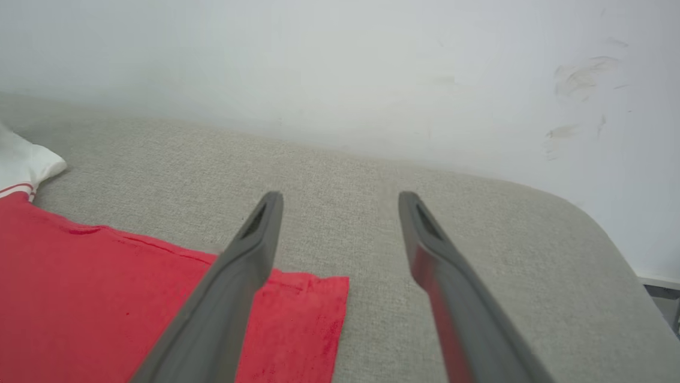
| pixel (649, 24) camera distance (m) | 0.354 |
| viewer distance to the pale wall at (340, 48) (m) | 0.440 |
